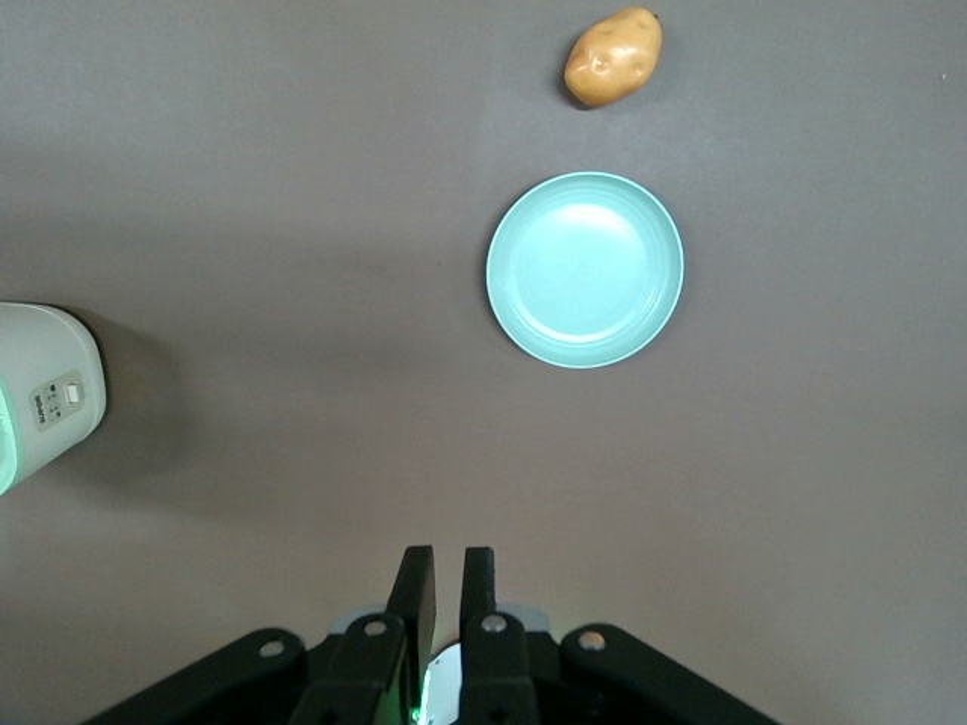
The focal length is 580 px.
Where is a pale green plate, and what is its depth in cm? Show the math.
Location: (585, 269)
Edge pixels: (485, 271), (685, 271)
Apparent size = 685 - 485 = 200 px
Actual size ≈ 20.1 cm
Depth = focal length × actual size / apparent size = 580 × 20.1 / 200 = 58.3 cm
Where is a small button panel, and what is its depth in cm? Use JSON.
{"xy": [61, 399], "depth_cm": 55.8}
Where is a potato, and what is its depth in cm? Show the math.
Location: (614, 58)
Edge pixels: (566, 84), (660, 33)
Apparent size = √((660 - 566)² + (84 - 33)²) = 107 px
Actual size ≈ 9.0 cm
Depth = focal length × actual size / apparent size = 580 × 9.0 / 107 = 48.8 cm
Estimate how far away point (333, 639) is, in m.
0.11
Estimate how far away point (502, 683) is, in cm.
8.6
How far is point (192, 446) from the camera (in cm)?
67.0
